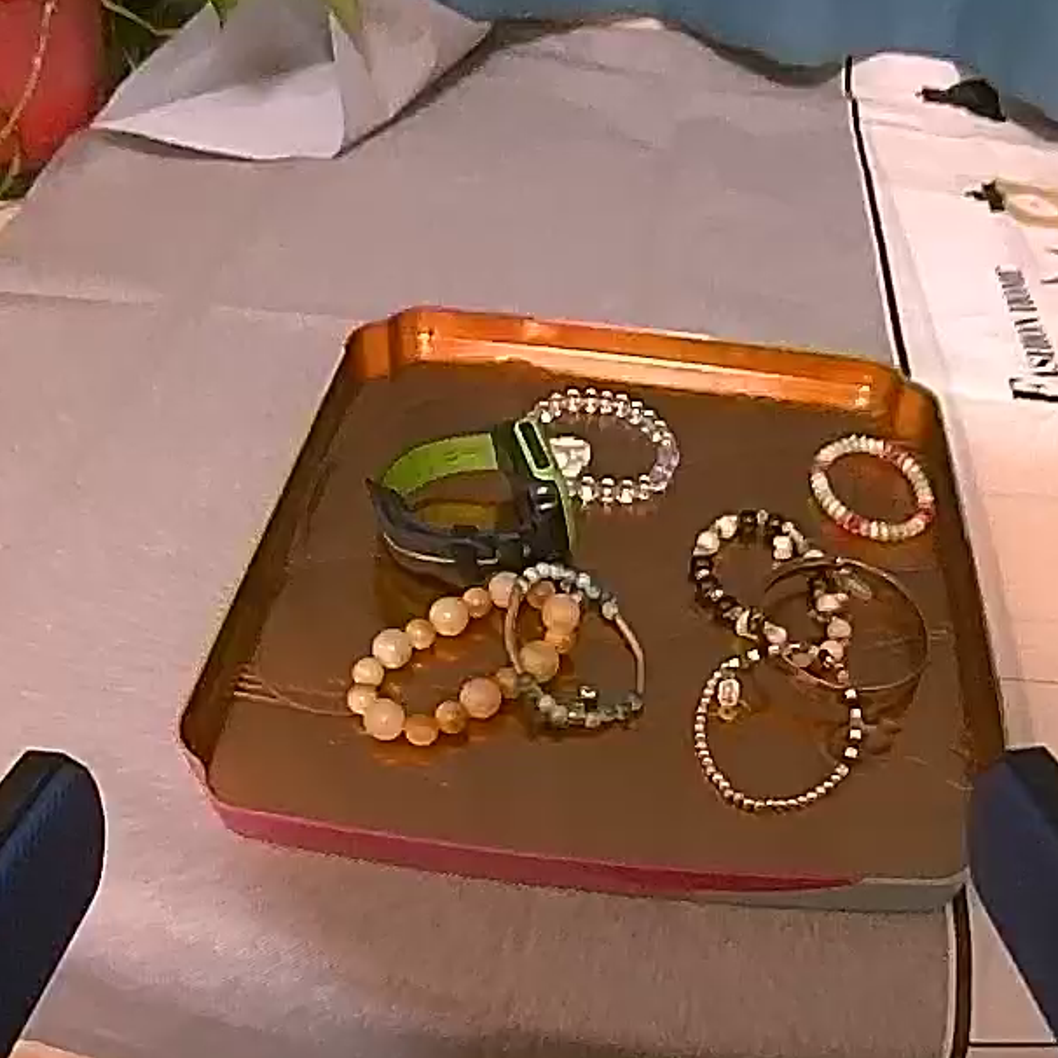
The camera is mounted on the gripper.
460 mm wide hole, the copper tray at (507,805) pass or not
yes

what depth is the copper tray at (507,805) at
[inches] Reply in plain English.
The estimated depth of the copper tray at (507,805) from the camera is 12.2 in.

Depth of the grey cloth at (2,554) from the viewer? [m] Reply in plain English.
Along the camera's viewing axis, the grey cloth at (2,554) is 0.381 m out.

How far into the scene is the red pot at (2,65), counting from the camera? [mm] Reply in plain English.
The z-distance from the camera to the red pot at (2,65) is 547 mm.

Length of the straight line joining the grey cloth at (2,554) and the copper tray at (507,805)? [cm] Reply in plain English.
distance from the grey cloth at (2,554) to the copper tray at (507,805) is roughly 22.1 cm

